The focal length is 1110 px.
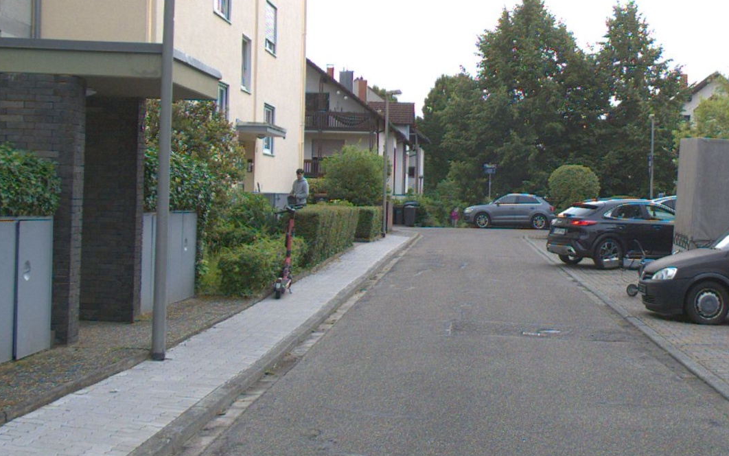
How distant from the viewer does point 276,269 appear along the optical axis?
16222 mm

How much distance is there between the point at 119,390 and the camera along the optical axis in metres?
8.32

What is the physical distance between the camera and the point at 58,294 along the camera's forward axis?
33.0 feet

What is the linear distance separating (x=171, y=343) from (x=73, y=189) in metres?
1.60

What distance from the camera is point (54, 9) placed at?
66.4 feet

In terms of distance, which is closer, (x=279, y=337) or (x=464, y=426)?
(x=464, y=426)

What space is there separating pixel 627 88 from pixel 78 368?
4815 centimetres

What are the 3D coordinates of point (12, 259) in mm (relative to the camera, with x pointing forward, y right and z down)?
(9048, -2734, 227)

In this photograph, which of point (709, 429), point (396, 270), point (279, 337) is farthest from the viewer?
point (396, 270)

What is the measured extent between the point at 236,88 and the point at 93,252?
16.0 metres

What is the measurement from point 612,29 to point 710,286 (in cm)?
4369

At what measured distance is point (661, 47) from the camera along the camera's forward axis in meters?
54.9

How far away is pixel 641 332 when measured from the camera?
498 inches

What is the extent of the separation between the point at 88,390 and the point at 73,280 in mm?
2048

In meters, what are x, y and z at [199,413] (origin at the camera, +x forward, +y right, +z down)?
(7.67, -1.10, 1.19)

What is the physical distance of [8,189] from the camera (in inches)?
341

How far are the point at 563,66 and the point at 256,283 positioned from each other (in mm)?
42585

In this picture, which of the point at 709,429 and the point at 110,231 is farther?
the point at 110,231

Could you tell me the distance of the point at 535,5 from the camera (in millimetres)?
55140

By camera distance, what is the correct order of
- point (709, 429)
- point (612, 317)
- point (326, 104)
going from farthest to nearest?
point (326, 104) > point (612, 317) > point (709, 429)

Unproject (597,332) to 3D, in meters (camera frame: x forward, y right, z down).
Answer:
(12.50, 2.65, 1.14)

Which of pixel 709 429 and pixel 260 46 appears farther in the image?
pixel 260 46

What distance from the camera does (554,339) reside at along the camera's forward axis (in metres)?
11.8
